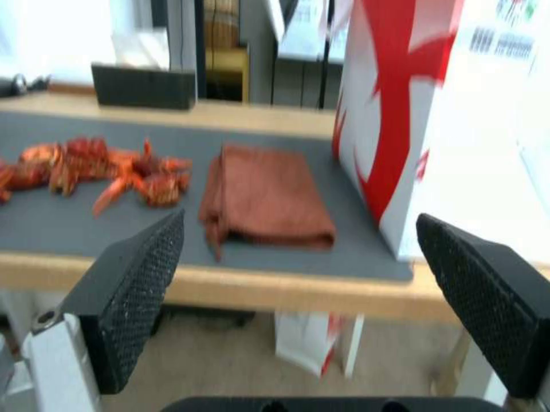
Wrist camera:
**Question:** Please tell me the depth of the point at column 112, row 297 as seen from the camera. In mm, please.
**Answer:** 75 mm or so.

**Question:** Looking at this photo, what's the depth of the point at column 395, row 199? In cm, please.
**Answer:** That's 28.2 cm.

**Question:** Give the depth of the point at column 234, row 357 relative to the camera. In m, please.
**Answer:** About 1.091 m.

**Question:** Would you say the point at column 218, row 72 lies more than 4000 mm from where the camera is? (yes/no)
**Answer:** No

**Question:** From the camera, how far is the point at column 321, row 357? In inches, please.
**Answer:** I'd estimate 41.1 in.

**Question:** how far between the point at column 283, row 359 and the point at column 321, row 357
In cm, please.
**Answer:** About 15.1 cm apart.

